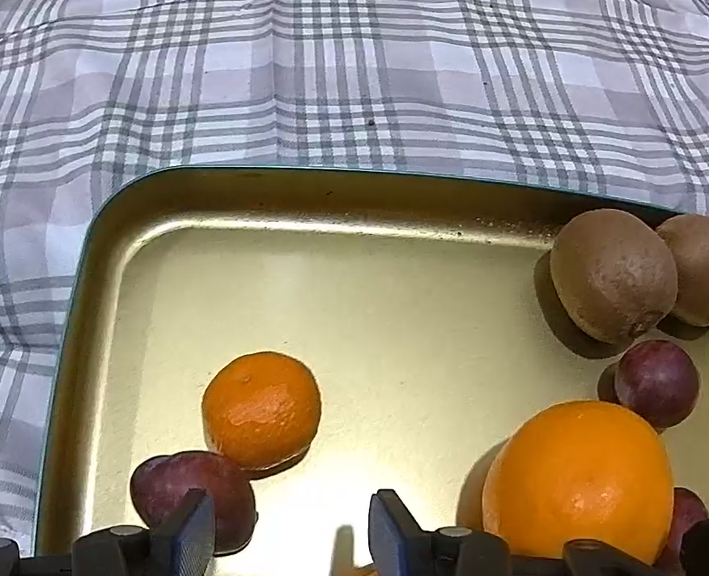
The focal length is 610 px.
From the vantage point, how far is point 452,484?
225 mm

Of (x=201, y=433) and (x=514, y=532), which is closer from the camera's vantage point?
(x=514, y=532)

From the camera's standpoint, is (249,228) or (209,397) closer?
(209,397)

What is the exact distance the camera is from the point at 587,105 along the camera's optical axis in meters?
0.302

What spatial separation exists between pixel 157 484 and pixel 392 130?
0.614 ft

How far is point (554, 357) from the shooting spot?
25.4cm

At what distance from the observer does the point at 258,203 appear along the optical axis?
26.5 cm

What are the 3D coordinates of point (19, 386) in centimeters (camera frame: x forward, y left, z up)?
(25.2, 15.8, -4.3)

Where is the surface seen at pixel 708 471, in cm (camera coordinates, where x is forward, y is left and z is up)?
(23.6, -16.7, -7.9)

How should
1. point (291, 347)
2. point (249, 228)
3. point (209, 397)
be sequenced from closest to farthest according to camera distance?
point (209, 397) → point (291, 347) → point (249, 228)

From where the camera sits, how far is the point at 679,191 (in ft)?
0.907

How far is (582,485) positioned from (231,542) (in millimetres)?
117

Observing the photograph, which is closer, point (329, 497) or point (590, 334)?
point (329, 497)

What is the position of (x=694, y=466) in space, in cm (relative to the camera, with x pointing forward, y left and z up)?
(23.7, -15.9, -7.6)

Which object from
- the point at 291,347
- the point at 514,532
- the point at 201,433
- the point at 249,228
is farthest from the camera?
the point at 249,228

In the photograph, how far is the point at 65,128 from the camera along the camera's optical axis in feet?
0.912

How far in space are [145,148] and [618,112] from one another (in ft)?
0.814

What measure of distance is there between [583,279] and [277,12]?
227 mm

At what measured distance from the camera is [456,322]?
0.843ft

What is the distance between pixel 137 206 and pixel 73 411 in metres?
0.092

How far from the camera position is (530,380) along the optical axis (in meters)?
0.248

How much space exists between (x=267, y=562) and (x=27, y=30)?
339 millimetres

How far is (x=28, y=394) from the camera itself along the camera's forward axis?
9.87 inches
